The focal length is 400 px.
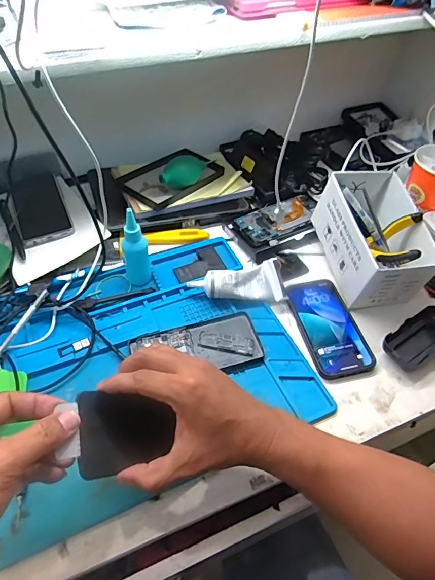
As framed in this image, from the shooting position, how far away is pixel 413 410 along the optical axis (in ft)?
1.518

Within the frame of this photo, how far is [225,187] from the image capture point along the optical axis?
69.2 centimetres

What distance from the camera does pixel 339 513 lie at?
1.147 ft

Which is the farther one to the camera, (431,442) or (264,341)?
(431,442)

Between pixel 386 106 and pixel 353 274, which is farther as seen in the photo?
pixel 386 106

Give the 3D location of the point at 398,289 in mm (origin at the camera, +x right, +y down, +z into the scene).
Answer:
(243, 0, 534)

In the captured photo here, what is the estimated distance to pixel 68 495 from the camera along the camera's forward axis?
399mm

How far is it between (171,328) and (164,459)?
21.3 cm

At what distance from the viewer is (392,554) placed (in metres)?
0.342

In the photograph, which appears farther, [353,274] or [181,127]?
[181,127]

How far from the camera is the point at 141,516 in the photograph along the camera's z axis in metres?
0.392

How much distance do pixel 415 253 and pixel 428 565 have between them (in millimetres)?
330

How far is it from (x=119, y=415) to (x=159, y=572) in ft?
0.501

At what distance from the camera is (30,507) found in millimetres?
391

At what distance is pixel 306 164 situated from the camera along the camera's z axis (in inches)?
27.25

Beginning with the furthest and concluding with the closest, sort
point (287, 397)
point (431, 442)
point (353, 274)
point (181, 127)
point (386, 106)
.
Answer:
point (431, 442) > point (386, 106) > point (181, 127) > point (353, 274) > point (287, 397)

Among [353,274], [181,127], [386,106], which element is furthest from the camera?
[386,106]

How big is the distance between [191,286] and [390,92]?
670 mm

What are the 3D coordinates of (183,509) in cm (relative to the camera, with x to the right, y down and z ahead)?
(-3.3, 21.7, 39.3)

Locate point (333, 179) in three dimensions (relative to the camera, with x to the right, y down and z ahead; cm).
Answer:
(16.8, -16.0, 57.3)

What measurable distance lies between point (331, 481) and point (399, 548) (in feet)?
0.256

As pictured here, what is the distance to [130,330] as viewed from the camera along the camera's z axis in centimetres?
52.1

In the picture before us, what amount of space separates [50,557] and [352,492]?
11.11 inches
